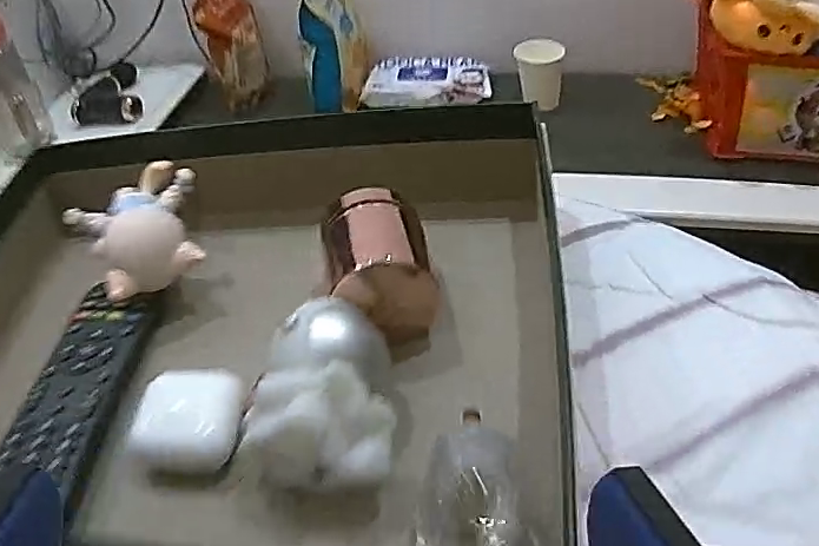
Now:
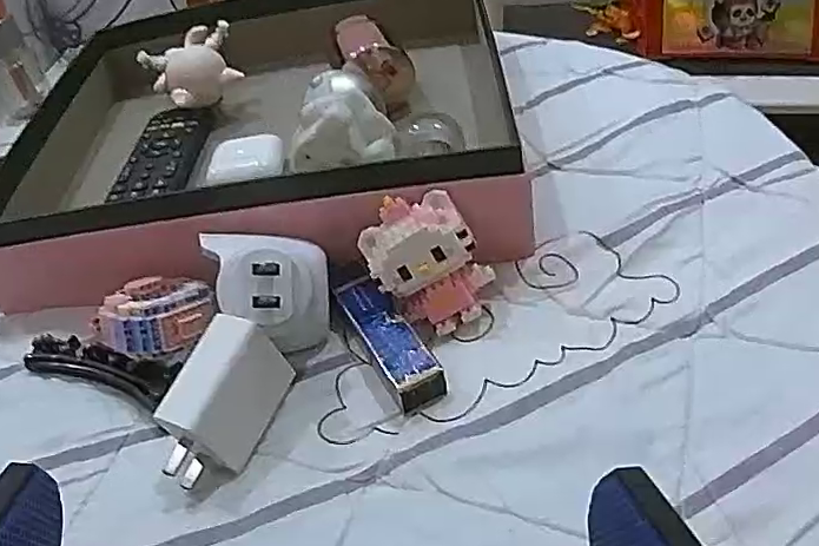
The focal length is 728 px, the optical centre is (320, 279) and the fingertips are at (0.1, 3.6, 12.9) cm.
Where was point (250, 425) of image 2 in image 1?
out of view
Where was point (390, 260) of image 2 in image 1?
out of view
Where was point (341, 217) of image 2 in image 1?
out of view
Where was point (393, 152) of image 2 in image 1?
[387, 462]
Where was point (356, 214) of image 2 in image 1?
out of view
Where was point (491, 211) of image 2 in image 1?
out of view
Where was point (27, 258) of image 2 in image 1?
out of view
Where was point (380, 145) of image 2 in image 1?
[368, 451]
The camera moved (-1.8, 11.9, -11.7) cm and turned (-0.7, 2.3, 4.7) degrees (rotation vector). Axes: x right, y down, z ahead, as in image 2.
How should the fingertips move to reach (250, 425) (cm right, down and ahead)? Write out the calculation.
In image 1: out of view, so can't triangulate
Depth by eye ≈ 27.3 cm
Right of the camera = (x − centre x) × depth ÷ focal length = (250 − 320) × 27.3 ÷ 728 = -2.6 cm
Down from the camera = (y − centre y) × depth ÷ focal length = (425 − 279) × 27.3 ÷ 728 = 5.5 cm
From the fingertips = (right, down, depth) − fingertips = (-2.6, 5.5, 27.3) − (0.1, 3.6, 12.9) = (-2.7, 1.9, 14.4) cm
If I closed now, would that point be between the fingertips? no
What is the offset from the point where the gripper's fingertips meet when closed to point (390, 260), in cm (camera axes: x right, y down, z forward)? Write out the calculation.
In image 1: out of view, so can't triangulate
Depth by eye ≈ 28.9 cm
Right of the camera = (x − centre x) × depth ÷ focal length = (390 − 320) × 28.9 ÷ 728 = 2.8 cm
Down from the camera = (y − centre y) × depth ÷ focal length = (260 − 279) × 28.9 ÷ 728 = -0.8 cm
From the fingertips = (right, down, depth) − fingertips = (2.8, -0.8, 28.9) − (0.1, 3.6, 12.9) = (2.7, -4.4, 16.0) cm
If I closed now, would that point be between the fingertips? no
